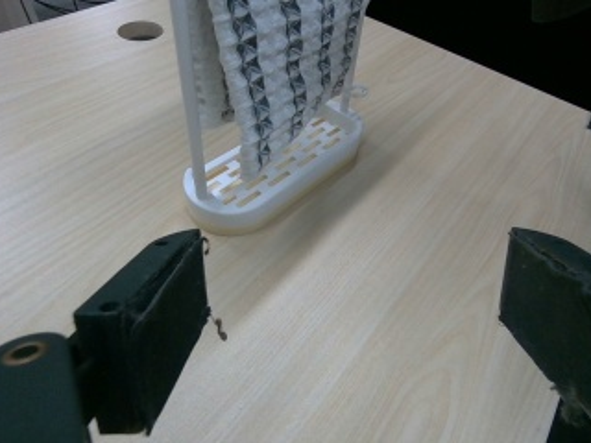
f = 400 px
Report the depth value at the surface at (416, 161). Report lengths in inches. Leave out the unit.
13.9
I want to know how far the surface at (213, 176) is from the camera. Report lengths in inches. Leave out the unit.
12.2
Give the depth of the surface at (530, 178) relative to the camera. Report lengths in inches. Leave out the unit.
13.8
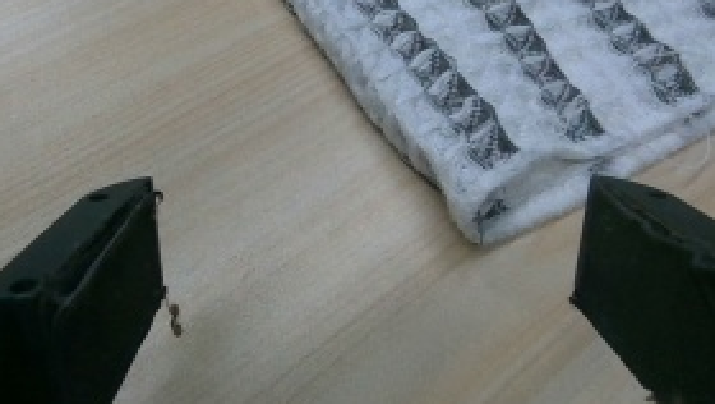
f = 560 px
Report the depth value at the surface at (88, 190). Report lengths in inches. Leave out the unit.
5.0
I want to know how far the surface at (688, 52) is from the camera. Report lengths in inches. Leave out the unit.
6.8
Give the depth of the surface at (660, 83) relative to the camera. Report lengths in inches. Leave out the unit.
6.5
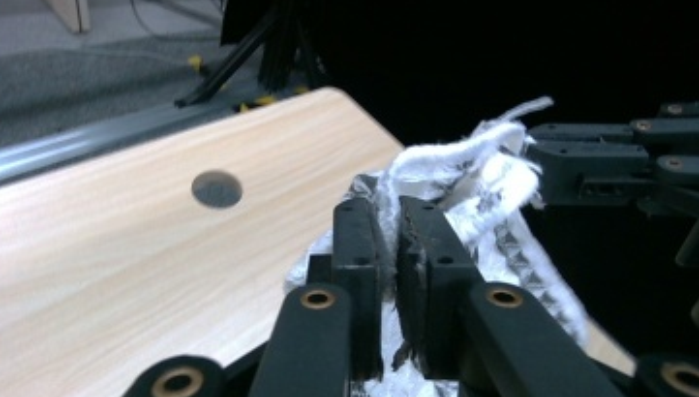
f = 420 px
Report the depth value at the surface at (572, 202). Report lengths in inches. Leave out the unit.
6.4
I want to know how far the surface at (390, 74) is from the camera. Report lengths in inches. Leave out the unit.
51.9
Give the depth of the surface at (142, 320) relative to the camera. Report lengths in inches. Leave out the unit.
12.6
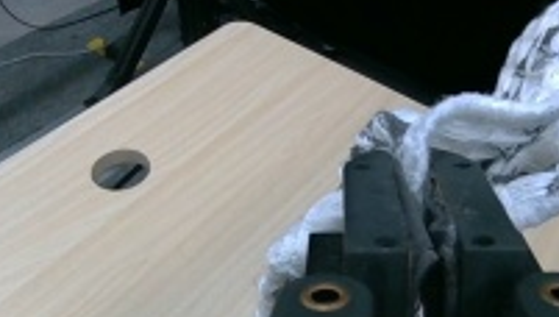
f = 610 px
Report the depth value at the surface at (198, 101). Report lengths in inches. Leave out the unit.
24.1
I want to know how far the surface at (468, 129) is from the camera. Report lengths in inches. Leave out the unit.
4.7
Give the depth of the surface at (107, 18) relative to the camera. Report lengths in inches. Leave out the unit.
72.5
